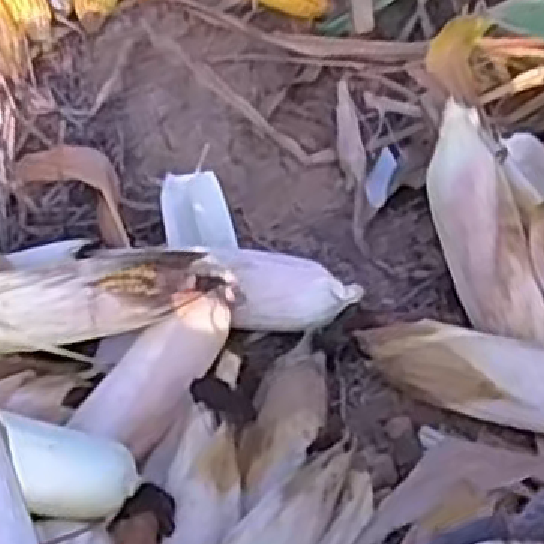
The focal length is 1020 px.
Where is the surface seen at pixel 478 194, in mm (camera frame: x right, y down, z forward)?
(184, -69, 923)

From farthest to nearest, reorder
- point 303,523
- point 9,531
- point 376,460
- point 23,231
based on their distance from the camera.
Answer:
point 23,231, point 376,460, point 303,523, point 9,531

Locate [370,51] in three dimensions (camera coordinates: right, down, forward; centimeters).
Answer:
(12.1, -27.0, 128.3)

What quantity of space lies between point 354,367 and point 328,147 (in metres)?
0.348

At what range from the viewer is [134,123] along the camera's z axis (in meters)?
1.172

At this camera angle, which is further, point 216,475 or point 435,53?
point 435,53

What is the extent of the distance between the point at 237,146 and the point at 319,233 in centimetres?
14.0

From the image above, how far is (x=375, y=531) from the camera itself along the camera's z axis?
716 millimetres

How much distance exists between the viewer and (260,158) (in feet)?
3.667

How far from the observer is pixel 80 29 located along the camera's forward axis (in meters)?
1.341

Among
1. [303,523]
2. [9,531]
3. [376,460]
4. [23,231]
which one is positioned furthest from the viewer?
[23,231]

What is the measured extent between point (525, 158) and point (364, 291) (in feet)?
0.736

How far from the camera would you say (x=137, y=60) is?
4.081 feet

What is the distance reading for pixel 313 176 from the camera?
1.128m

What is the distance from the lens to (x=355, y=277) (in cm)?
101.8

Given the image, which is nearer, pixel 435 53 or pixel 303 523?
pixel 303 523

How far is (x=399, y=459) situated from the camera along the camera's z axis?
83.9 cm

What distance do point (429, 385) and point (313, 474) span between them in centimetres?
16.7

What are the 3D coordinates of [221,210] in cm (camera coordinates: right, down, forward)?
(-5.0, -6.0, 101.3)

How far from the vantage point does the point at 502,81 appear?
120.5cm

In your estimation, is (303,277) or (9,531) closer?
(9,531)

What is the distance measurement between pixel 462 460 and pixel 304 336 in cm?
22.5

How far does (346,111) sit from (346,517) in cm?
52.4
